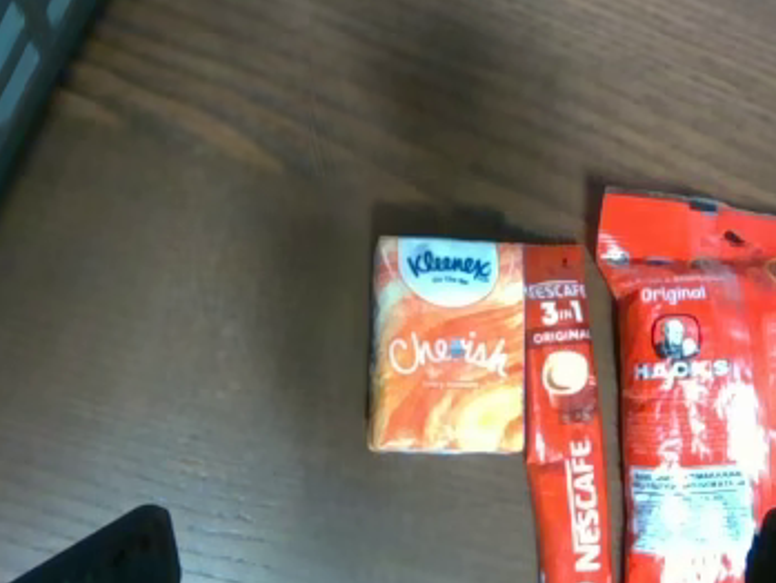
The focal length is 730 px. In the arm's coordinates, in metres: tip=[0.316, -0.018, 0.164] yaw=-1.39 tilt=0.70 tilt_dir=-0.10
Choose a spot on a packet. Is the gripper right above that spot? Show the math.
Packet: at (734, 281)
Where the gripper would land: (339, 484)
Offset right in the image ≈ 0.140 m
Offset up in the image ≈ 0.075 m
Image right, in the arm's axes = (cos(yaw), sin(yaw)) = (cos(-1.39), sin(-1.39)) = (0.180, -0.984)
Image up, in the arm's axes = (-sin(yaw), cos(yaw)) = (0.984, 0.180)
Move = offset right × image right + offset up × image up = 0.140 × (0.180, -0.984) + 0.075 × (0.984, 0.180) = (0.099, -0.124) m
New position = tip + move = (0.316, -0.018) + (0.099, -0.124) = (0.415, -0.142) m
Distance to move = √(0.099² + (-0.124)²) = 0.159 m
Lined up (within 0.02 m)? 0.159 ≥ 0.02, so no
